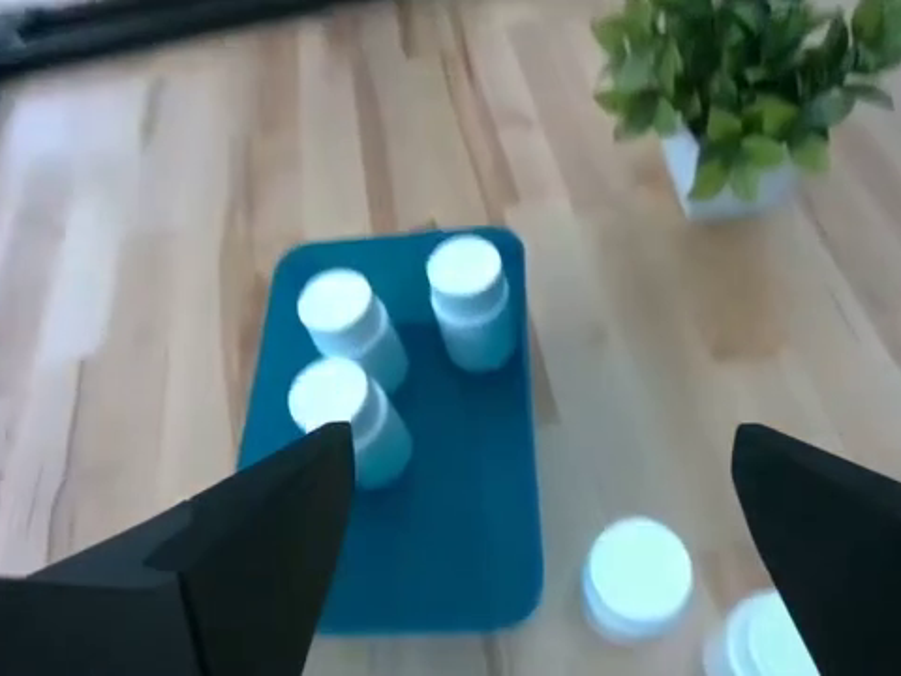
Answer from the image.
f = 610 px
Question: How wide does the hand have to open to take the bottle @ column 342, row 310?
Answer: About 3.6 centimetres

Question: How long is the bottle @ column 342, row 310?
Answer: About 7.3 centimetres

